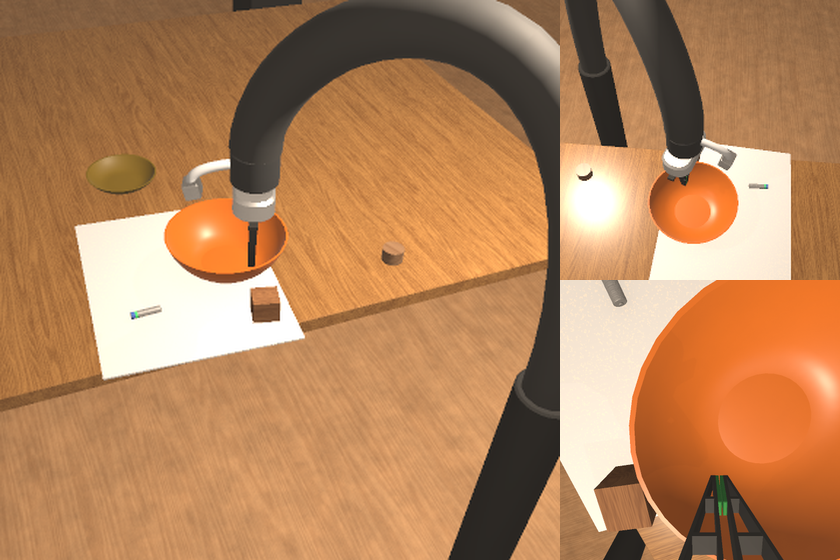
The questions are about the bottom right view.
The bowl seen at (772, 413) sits 6.3 inches from the camera.
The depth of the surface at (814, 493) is 6.2 inches.
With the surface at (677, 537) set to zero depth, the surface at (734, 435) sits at -1.4 inches.
